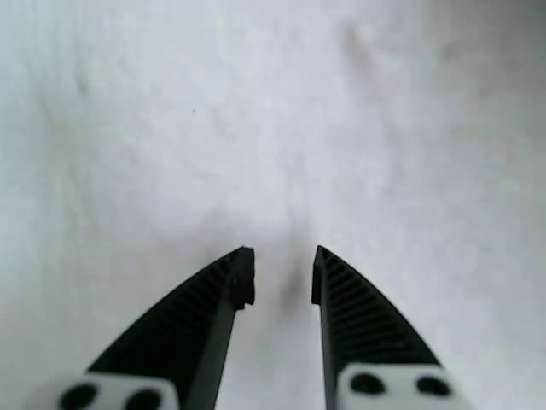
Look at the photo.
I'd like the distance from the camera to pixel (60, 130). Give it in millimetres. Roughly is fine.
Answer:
151
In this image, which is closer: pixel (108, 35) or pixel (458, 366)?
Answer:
pixel (458, 366)
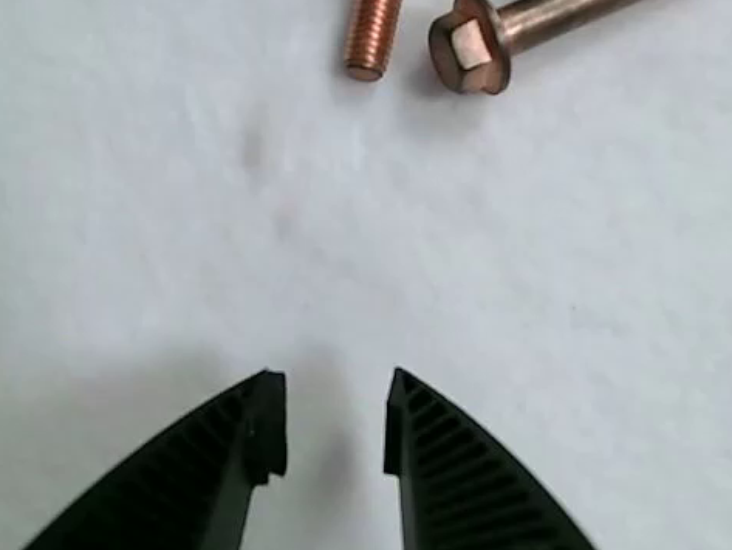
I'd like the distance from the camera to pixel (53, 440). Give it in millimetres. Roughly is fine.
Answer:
138
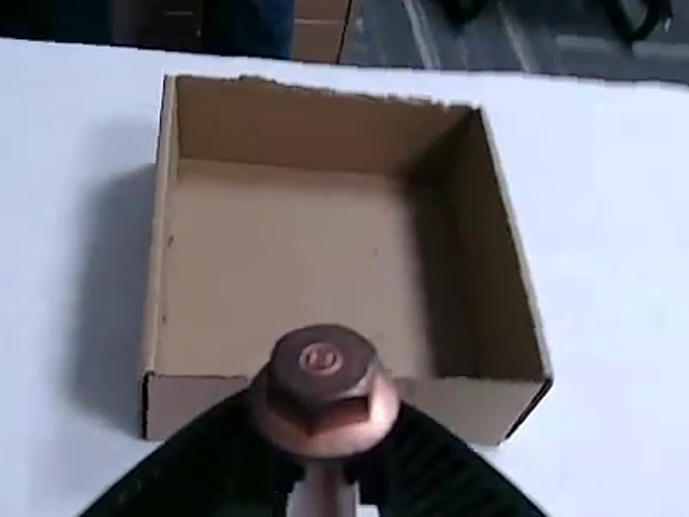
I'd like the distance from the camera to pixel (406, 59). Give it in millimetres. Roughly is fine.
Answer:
1679
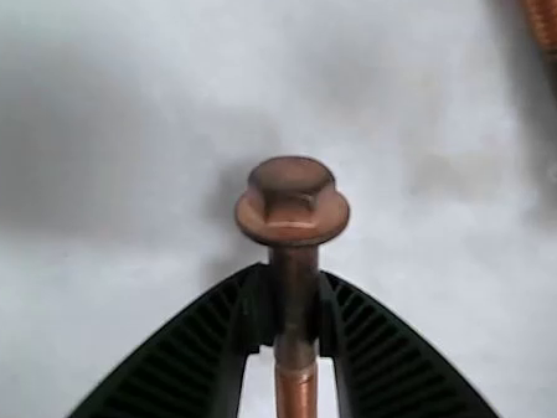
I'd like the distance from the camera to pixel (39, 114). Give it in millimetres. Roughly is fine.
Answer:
112
